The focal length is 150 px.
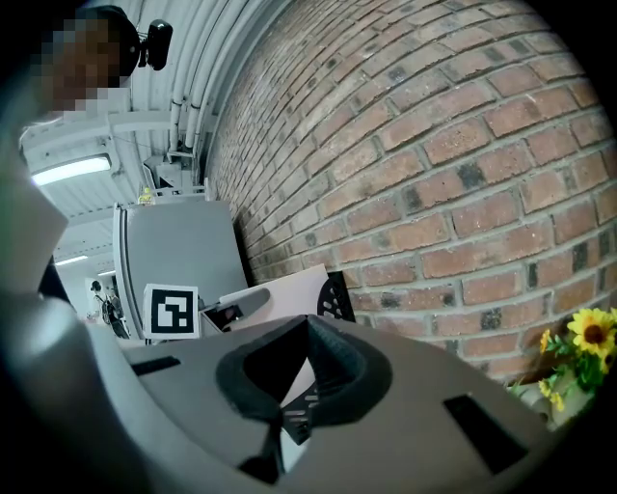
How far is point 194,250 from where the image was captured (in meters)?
0.532

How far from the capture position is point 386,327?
27.3 cm

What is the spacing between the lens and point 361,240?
0.955 feet

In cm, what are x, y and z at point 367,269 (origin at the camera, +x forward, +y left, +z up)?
(29.0, -12.5, -5.1)

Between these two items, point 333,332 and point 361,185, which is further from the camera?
point 361,185

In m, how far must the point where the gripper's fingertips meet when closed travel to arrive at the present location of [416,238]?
0.228

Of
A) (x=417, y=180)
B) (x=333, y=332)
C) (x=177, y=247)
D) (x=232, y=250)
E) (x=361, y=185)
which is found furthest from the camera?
(x=232, y=250)

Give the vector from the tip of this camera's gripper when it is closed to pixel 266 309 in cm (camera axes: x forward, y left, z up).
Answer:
(13.2, 6.5, -5.9)

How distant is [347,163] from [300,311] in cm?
31.5

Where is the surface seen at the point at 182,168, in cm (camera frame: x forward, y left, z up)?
(133.0, 153.1, 94.4)

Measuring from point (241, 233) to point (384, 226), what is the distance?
74.3 centimetres

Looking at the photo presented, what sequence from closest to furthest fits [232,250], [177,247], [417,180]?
[417,180] < [177,247] < [232,250]

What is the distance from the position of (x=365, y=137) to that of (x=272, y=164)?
340 mm

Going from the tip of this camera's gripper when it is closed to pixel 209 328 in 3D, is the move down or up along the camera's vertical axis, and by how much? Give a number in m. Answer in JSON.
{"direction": "down", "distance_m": 0.052}

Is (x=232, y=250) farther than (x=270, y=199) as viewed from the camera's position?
Yes

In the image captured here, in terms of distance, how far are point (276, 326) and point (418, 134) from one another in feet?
1.060

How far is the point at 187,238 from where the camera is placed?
1.708 feet

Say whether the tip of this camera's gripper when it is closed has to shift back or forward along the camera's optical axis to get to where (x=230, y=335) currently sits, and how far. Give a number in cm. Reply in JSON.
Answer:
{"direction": "back", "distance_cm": 3.5}

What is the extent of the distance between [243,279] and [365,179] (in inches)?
25.19

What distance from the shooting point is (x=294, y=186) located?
0.405 m

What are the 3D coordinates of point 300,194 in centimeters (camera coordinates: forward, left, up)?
(39.3, 2.1, 14.3)

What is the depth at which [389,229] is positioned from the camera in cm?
24.4

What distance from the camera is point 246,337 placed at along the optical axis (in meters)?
0.070

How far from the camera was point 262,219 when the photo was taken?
1.886ft

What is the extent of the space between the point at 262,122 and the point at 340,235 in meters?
0.562

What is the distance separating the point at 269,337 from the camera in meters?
0.074
